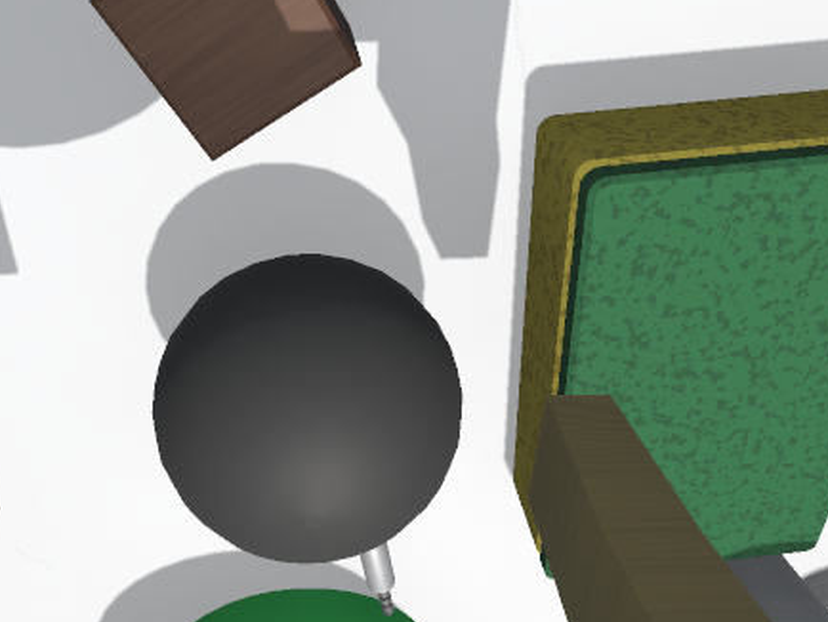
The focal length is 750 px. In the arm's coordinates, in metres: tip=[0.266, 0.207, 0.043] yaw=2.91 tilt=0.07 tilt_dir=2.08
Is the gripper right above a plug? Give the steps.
Plug: pixel (380, 575)
Going straight down, the gripper lands at: (264, 452)
Gap right in the picture: about 0.025 m
Gap up in the picture: about -0.090 m
Picture right, in the arm's axes = (cos(yaw), sin(yaw)) = (cos(2.91), sin(2.91)) = (-0.973, 0.230)
Picture up, in the arm's axes = (-sin(yaw), cos(yaw)) = (-0.230, -0.973)
Move = gap right * picture right + gap up * picture up = 0.025 * (-0.973, 0.230) + (-0.090) * (-0.230, -0.973) = (-0.004, 0.093) m
New position = tip + move = (0.266, 0.207) + (-0.004, 0.093) = (0.262, 0.300) m
Distance to move = sqrt((-0.004)^2 + 0.093^2) = 0.093 m
Lined up (within 0.02 m)? 0.093 >= 0.02, so no
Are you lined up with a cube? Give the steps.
Cube: pixel (229, 20)
Going straight down, the gripper lands at: (264, 452)
Gap right in the picture: about -0.002 m
Gap up in the picture: about 0.055 m
Picture right, in the arm's axes = (cos(yaw), sin(yaw)) = (cos(2.91), sin(2.91)) = (-0.973, 0.230)
Picture up, in the arm's axes = (-sin(yaw), cos(yaw)) = (-0.230, -0.973)
Move = gap right * picture right + gap up * picture up = -0.002 * (-0.973, 0.230) + 0.055 * (-0.230, -0.973) = (-0.011, -0.054) m
New position = tip + move = (0.266, 0.207) + (-0.011, -0.054) = (0.255, 0.153) m
Distance to move = sqrt((-0.011)^2 + (-0.054)^2) = 0.055 m
Lined up (within 0.02 m)? 0.055 >= 0.02, so no
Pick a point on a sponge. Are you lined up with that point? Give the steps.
Sponge: pixel (733, 290)
Going straight down, the gripper lands at: (264, 452)
Gap right in the picture: about 0.081 m
Gap up in the picture: about 0.013 m
Picture right, in the arm's axes = (cos(yaw), sin(yaw)) = (cos(2.91), sin(2.91)) = (-0.973, 0.230)
Picture up, in the arm's axes = (-sin(yaw), cos(yaw)) = (-0.230, -0.973)
Move = gap right * picture right + gap up * picture up = 0.081 * (-0.973, 0.230) + 0.013 * (-0.230, -0.973) = (-0.082, 0.006) m
New position = tip + move = (0.266, 0.207) + (-0.082, 0.006) = (0.184, 0.213) m
Distance to move = sqrt((-0.082)^2 + 0.006^2) = 0.082 m
Lined up (within 0.02 m)? 0.082 >= 0.02, so no
